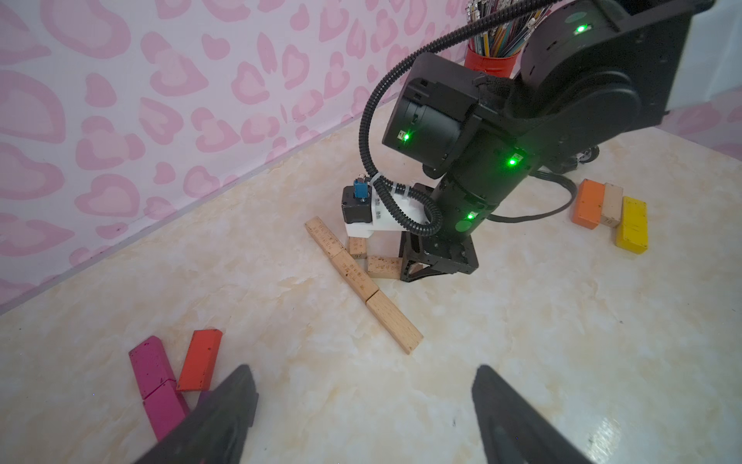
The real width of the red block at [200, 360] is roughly 0.034 m.
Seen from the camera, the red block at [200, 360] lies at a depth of 0.297 m.
